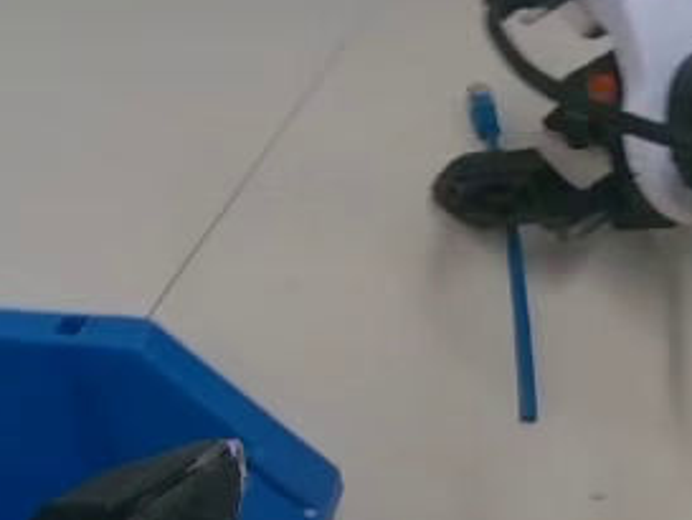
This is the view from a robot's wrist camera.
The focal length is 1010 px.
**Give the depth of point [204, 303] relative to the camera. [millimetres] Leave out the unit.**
399

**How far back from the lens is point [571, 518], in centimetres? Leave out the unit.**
28.6

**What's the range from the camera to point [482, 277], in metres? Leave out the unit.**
0.383

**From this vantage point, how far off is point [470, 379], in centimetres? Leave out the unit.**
34.0

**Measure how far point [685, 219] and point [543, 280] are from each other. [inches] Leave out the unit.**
2.4

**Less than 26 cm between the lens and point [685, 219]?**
no

